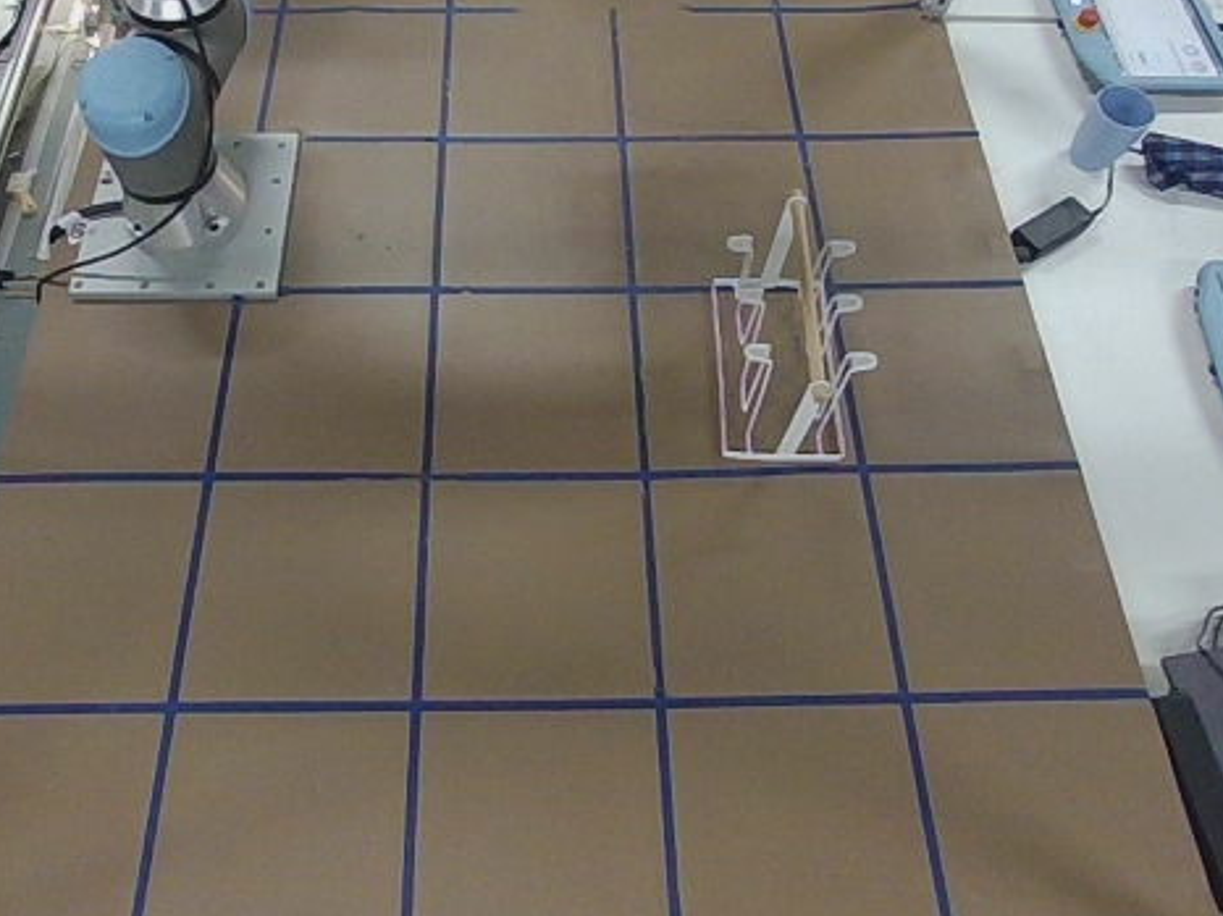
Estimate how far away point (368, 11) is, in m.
1.417
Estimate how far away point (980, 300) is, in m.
1.166
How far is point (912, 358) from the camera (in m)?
1.131
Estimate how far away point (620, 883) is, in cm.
87.0
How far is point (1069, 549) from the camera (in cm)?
101.6
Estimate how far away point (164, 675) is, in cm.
96.1
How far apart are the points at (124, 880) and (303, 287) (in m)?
0.641
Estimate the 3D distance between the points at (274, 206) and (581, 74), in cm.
46.3
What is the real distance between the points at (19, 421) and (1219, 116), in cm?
166.3
